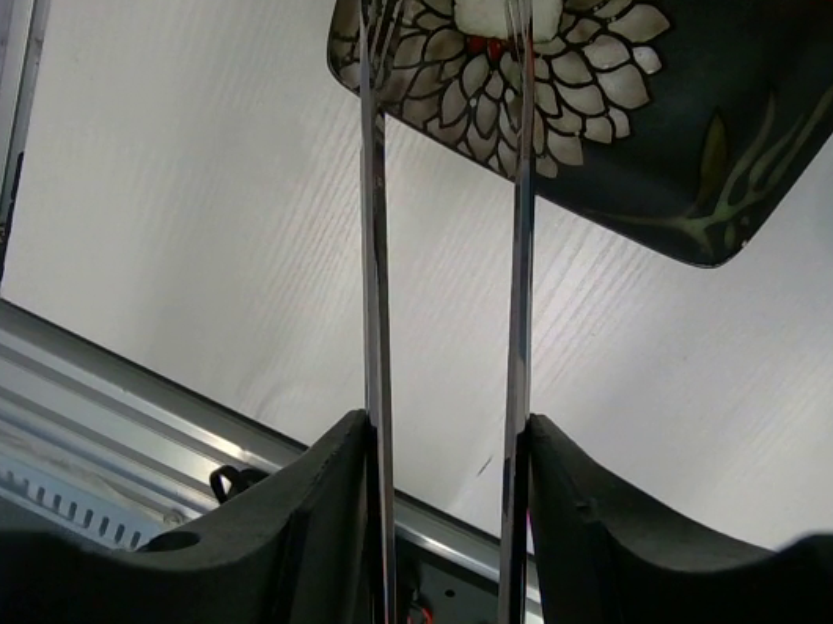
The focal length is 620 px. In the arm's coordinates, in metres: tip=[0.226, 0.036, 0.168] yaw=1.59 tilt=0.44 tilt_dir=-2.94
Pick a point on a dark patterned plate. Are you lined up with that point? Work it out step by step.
Dark patterned plate: at (697, 85)
Going straight down, the gripper lands at: (485, 251)
Offset right in the image ≈ 0.084 m
Offset up in the image ≈ 0.076 m
Image right, in the arm's axes = (cos(yaw), sin(yaw)) = (cos(1.59), sin(1.59)) = (-0.019, 1.000)
Image up, in the arm's axes = (-sin(yaw), cos(yaw)) = (-1.000, -0.019)
Move = offset right × image right + offset up × image up = 0.084 × (-0.019, 1.000) + 0.076 × (-1.000, -0.019) = (-0.078, 0.083) m
New position = tip + move = (0.226, 0.036) + (-0.078, 0.083) = (0.148, 0.119) m
Length of the move = √((-0.078)² + 0.083²) = 0.114 m
Lined up (within 0.02 m)? 0.114 ≥ 0.02, so no
